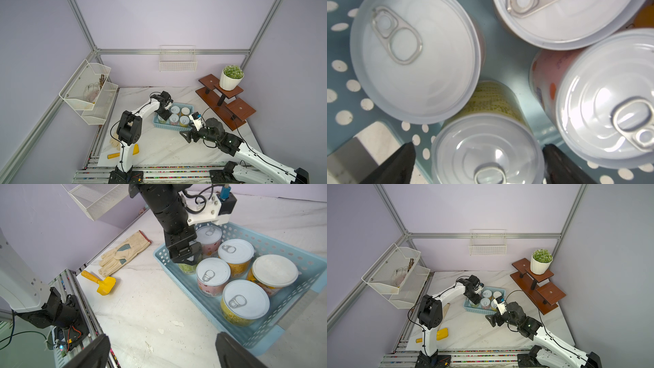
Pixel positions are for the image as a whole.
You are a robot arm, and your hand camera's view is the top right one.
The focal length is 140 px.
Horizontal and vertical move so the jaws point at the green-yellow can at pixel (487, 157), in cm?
right 0.5 cm, then down 0.1 cm
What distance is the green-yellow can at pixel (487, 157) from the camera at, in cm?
roughly 9.3 cm
